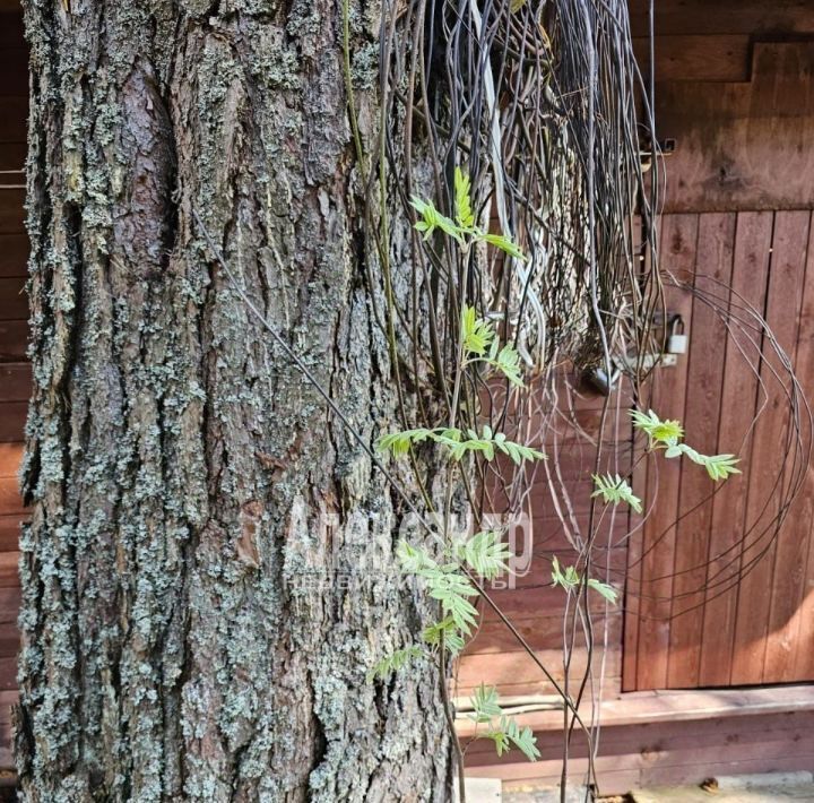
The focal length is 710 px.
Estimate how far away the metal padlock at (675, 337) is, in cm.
232.4
